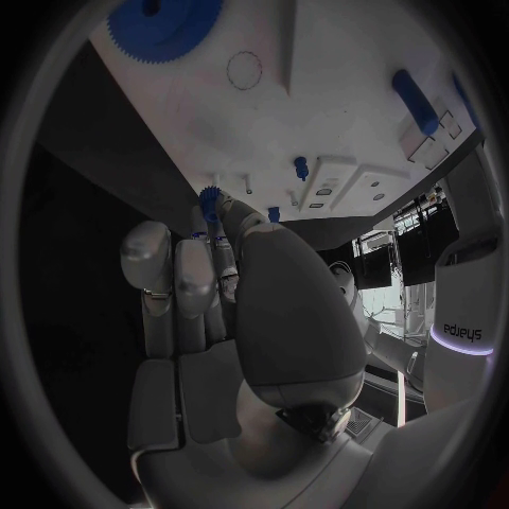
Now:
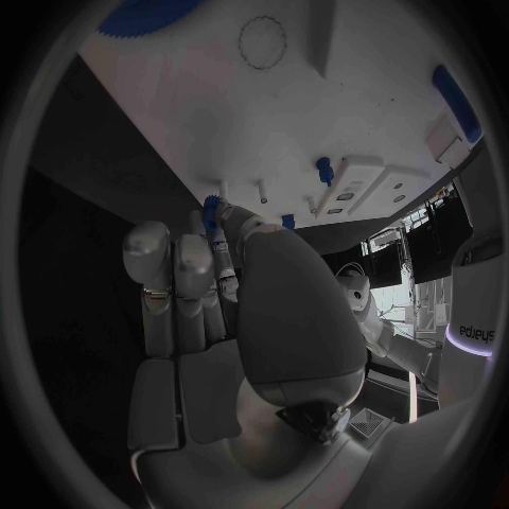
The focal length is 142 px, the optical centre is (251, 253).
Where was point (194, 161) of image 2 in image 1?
[193, 157]
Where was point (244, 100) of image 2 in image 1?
[232, 112]
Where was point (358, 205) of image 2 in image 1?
[338, 201]
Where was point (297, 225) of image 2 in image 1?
[282, 217]
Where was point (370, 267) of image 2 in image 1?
[361, 269]
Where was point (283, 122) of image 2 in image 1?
[263, 129]
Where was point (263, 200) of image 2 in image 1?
[248, 192]
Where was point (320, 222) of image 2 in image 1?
[304, 215]
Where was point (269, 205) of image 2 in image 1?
[256, 196]
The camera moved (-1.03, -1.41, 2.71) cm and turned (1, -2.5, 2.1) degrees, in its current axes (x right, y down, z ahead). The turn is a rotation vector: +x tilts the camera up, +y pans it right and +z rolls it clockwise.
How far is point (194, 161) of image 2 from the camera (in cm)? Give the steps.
Match in image 1: (193, 157)
Lens distortion: too large to triangulate
Estimated depth ~ 10.4 cm
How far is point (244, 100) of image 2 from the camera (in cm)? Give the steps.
Match in image 1: (232, 112)
Lens distortion: too large to triangulate
Estimated depth ~ 6.6 cm
